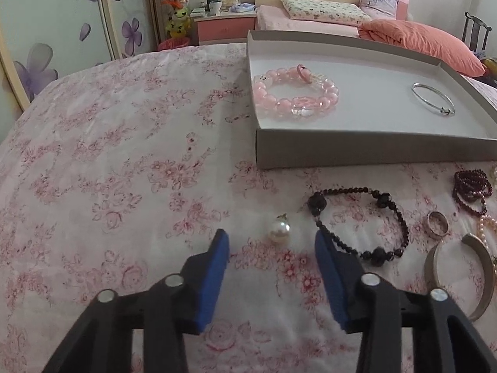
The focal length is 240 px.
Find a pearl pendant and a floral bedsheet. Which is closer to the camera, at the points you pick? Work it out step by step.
Pearl pendant: pixel (278, 234), depth ≈ 12.4 cm
Floral bedsheet: pixel (117, 178), depth ≈ 14.8 cm
Comparison: 12.4 < 14.8
Closer: pearl pendant
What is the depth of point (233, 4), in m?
1.518
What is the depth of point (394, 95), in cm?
24.0
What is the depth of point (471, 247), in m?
0.125
